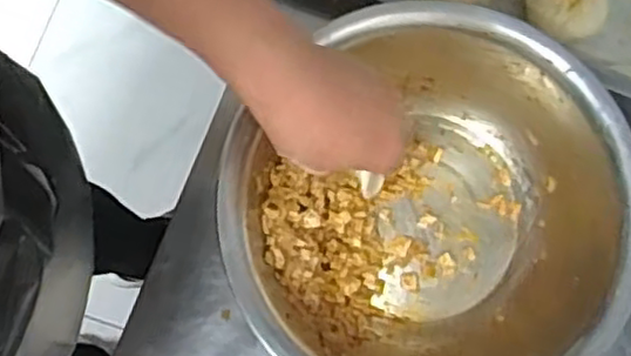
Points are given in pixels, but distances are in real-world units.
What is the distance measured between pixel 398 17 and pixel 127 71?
1000 mm

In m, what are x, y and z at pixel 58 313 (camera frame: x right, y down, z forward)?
(-0.234, 0.122, 0.706)

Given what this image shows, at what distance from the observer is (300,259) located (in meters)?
0.535

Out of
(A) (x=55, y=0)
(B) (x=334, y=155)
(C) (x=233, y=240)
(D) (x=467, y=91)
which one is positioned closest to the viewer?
(B) (x=334, y=155)

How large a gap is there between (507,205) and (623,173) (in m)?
0.104

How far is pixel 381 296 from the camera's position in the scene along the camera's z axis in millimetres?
569

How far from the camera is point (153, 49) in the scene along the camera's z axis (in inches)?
55.91

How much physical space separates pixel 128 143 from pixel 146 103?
8.2 centimetres

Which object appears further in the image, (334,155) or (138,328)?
(138,328)

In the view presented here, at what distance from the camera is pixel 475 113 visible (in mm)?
574

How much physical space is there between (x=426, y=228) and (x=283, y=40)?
9.13 inches

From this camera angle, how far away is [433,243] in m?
0.571

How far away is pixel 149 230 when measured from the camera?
124.9 centimetres

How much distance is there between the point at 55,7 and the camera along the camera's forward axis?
1365mm

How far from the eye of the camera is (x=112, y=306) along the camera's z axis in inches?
52.69

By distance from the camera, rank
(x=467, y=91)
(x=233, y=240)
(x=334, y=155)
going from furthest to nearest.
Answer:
(x=467, y=91)
(x=233, y=240)
(x=334, y=155)

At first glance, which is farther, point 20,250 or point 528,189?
point 528,189

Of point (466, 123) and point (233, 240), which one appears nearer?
point (233, 240)

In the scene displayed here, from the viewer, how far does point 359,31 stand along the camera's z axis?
0.519 meters

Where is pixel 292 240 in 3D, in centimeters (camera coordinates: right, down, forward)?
(-1.6, 4.3, 53.5)

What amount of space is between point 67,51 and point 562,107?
1103 millimetres

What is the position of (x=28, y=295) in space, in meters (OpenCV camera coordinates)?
(-0.173, 0.070, 0.466)

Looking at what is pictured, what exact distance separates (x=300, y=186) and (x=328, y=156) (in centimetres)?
11.6
